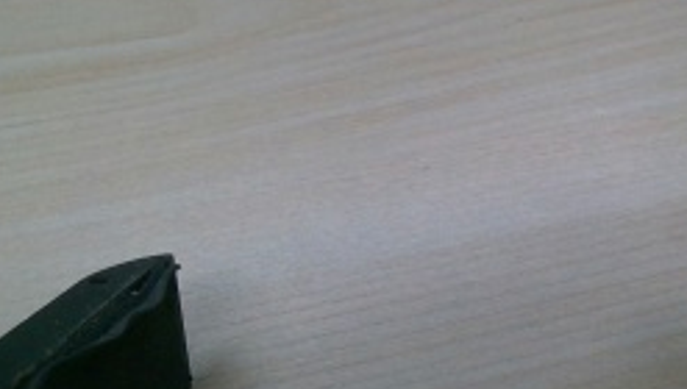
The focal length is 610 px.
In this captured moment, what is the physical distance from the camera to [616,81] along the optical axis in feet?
0.426

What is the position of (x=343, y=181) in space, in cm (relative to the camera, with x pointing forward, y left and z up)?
(12.1, 0.0, 0.2)

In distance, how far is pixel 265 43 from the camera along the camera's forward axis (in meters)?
0.143

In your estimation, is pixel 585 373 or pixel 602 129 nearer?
pixel 585 373

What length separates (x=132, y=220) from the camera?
0.119 m

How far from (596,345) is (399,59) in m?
0.075

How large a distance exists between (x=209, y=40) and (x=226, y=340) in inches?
2.83

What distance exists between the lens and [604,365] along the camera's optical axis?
9.6 cm

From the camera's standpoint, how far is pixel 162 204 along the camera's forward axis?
12.1 cm

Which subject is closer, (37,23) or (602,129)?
(602,129)

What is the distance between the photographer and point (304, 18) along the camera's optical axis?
0.146m

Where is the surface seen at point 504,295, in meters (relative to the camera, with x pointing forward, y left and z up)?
(0.105, -0.029, -0.018)

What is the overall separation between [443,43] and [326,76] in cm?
2.8

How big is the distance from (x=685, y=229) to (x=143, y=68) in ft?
0.388

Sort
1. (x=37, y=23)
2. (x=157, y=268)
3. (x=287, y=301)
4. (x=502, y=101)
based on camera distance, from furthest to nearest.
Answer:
(x=37, y=23), (x=502, y=101), (x=287, y=301), (x=157, y=268)

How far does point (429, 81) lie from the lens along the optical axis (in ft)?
0.437

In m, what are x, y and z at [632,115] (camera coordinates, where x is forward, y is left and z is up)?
(0.124, -0.062, 0.017)

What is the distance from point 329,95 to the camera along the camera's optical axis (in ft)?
0.435

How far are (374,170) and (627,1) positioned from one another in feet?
0.259

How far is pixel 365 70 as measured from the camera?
0.136m

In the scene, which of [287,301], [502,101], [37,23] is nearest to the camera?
[287,301]

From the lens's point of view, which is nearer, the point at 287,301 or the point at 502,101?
the point at 287,301
